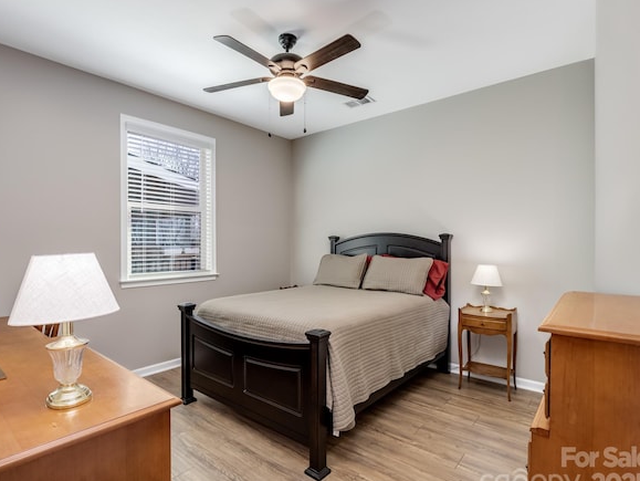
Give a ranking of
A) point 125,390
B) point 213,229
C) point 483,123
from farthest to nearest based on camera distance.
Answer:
point 213,229, point 483,123, point 125,390

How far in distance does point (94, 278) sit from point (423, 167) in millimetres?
3402

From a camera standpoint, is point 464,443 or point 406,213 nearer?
point 464,443

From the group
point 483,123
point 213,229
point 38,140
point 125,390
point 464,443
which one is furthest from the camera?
point 213,229

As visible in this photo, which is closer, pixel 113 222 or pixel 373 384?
pixel 373 384

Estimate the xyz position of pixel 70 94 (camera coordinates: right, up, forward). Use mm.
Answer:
(-2098, 1225, 2986)

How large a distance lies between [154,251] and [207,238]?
2.03 ft

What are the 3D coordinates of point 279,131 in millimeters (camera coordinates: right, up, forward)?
(-536, 1438, 4655)

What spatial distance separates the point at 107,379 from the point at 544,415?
4.57ft

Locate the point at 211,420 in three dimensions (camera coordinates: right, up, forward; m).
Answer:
(-0.79, -1.31, 2.55)

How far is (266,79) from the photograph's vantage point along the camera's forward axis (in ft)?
7.91

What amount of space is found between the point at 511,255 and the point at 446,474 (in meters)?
2.03

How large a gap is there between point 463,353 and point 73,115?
415cm

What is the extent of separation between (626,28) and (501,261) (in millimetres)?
2091

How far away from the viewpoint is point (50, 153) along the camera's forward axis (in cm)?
288

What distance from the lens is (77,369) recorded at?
1.03 m

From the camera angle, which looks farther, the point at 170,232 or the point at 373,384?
the point at 170,232

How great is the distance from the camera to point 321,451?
1958mm

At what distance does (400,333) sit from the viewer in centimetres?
271

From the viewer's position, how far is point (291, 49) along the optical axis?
267 centimetres

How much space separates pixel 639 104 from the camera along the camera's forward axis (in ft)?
4.96

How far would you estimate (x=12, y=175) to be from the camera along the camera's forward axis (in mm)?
2686

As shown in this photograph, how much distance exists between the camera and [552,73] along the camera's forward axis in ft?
9.94
